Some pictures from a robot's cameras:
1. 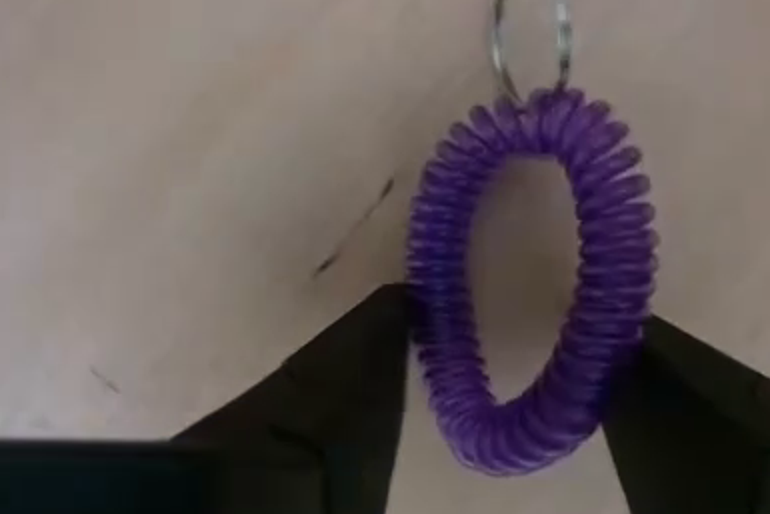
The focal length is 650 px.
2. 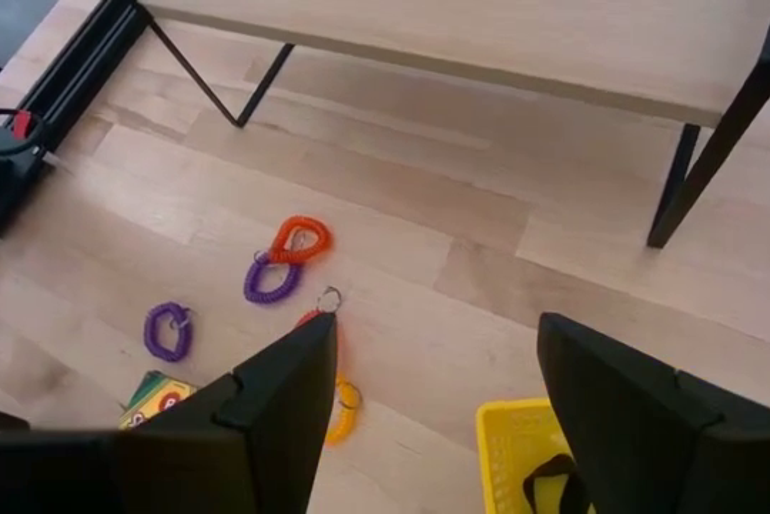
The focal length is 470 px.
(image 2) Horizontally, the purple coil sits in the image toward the left.
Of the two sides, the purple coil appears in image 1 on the right.
